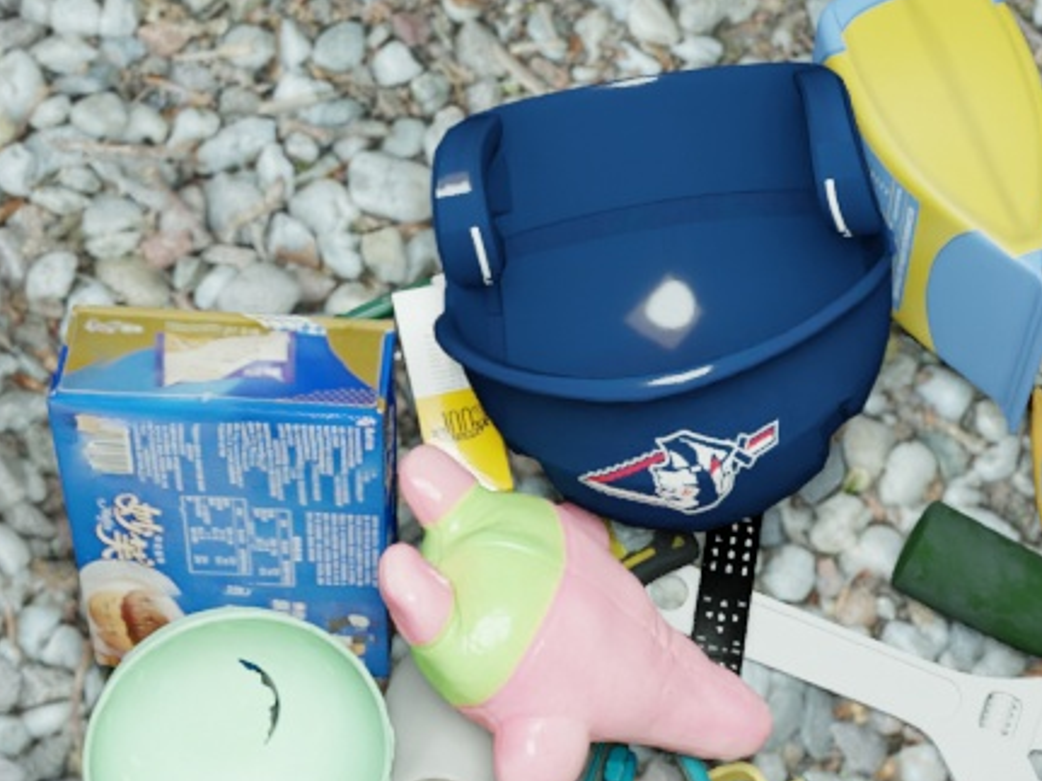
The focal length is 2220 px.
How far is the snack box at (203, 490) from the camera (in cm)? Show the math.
Edges: (116, 306), (116, 664)
Real size: about 17.9 cm
Size in the image = 664 - 306 = 358 px
Depth = focal length * real size / size in the image = 2220 * 17.9 / 358 = 111.0 cm
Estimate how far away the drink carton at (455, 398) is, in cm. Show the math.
Edges: (412, 287), (488, 489)
Real size: about 11.6 cm
Size in the image = sqrt((488 - 412)^2 + (489 - 287)^2) = 216 px
Depth = focal length * real size / size in the image = 2220 * 11.6 / 216 = 119.2 cm
